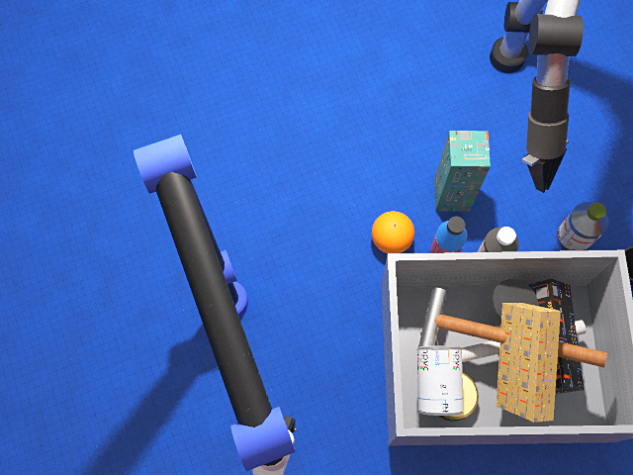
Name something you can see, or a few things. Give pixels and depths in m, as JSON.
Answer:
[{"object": "bottle", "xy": [450, 237], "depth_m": 1.301}, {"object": "can", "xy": [440, 380], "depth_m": 1.201}]

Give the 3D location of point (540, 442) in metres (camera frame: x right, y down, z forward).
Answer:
(0.392, 0.359, 1.295)

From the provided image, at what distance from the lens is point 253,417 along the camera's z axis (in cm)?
83.9

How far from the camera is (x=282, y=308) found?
1.40 metres

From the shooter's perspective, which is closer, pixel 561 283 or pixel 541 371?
pixel 541 371

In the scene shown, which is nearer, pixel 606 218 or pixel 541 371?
pixel 541 371

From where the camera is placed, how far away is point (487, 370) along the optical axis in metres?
1.35

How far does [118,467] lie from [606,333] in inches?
35.18

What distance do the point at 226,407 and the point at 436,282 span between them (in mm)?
448

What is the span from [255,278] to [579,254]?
23.18 inches

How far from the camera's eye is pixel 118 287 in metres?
1.42

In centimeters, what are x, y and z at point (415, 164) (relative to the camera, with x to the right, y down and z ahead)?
(20.2, -14.8, 150.2)

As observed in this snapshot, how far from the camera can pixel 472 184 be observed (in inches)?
52.94

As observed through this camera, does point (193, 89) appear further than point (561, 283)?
Yes

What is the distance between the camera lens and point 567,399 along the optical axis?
1331 millimetres

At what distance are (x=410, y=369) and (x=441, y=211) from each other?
12.70 inches

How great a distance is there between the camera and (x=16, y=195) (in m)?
1.49

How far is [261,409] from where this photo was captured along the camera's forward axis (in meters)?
0.84
